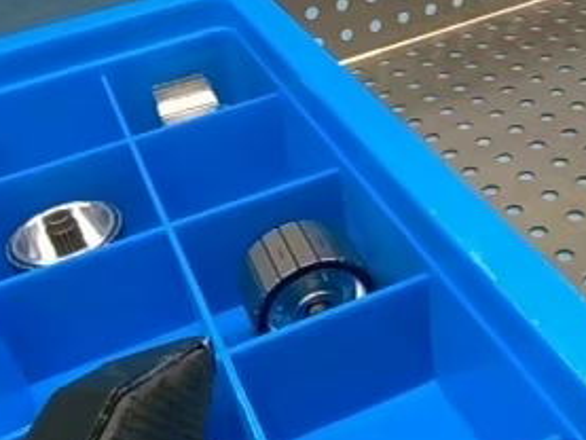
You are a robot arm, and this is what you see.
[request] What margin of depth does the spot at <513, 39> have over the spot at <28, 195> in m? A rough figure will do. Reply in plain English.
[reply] Roughly 0.12 m.
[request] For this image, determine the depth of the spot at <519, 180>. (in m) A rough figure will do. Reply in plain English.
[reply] Approximately 0.30 m.
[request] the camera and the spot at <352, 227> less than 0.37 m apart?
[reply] yes
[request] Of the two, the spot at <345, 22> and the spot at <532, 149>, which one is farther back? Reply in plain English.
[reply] That would be the spot at <345, 22>.
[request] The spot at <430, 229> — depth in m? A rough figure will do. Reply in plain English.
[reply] Approximately 0.19 m.
